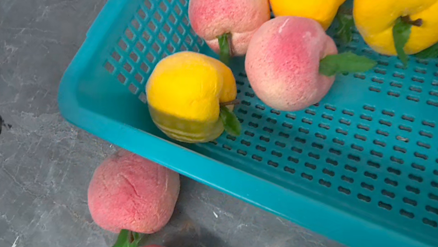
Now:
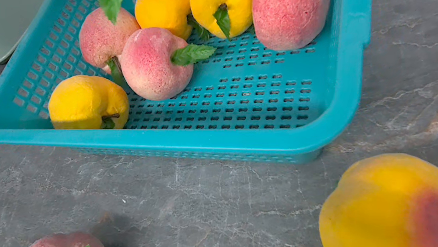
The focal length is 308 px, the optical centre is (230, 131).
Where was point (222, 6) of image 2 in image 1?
[406, 17]
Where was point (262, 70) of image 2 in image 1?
[429, 114]
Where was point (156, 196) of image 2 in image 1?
[261, 225]
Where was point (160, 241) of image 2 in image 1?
out of view
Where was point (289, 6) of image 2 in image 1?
out of view
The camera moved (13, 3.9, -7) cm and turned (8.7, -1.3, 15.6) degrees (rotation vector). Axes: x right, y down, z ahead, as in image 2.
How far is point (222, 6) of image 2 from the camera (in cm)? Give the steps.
In image 1: (406, 17)
Lens distortion: small, but non-square pixels can throw off triangulation
Depth by eye ≈ 31.7 cm
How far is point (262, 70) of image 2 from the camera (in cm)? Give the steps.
In image 1: (429, 114)
Lens distortion: small
Without the rotation = (429, 114) rotated by (-8.7, 1.3, -15.6) degrees = (431, 106)
Disparity in x = 431 - 262 = 169 px
Pixels from centre = 431 - 230 = 201 px
Depth = (focal length * move right - pixels from centre * move ahead) / disparity = (308 * 13 - 201 * (-7)) / 169 = (4004 - (-1407)) / 169 = 5411 / 169 = 32.0 cm
